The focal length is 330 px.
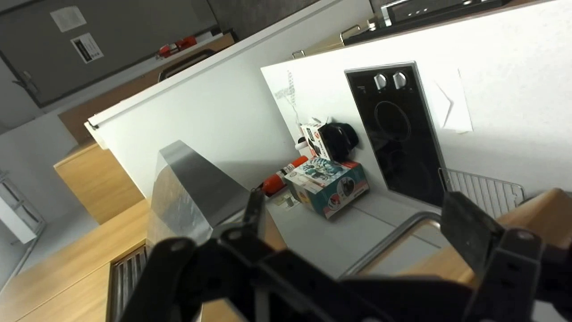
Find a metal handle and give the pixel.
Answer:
[396,236]

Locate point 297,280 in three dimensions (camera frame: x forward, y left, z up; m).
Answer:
(0.086, -0.003, -0.031)

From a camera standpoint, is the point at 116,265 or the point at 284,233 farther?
the point at 284,233

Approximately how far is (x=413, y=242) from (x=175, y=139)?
1.156 m

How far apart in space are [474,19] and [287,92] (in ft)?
3.264

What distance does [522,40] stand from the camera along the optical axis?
61.5cm

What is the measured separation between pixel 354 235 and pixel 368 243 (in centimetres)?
8.2

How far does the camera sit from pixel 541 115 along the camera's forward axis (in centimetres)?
65.8

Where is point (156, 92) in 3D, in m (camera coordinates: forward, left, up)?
(1.554, 0.618, 0.325)

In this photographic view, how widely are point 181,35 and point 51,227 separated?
240.6cm

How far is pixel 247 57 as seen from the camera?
67.88 inches

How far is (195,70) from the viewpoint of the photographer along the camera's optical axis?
63.89 inches

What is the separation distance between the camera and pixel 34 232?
9.294 ft

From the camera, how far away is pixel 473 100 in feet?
2.525

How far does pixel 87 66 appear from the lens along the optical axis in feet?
11.221

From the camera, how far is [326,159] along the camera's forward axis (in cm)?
148.7

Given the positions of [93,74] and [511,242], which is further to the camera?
[93,74]
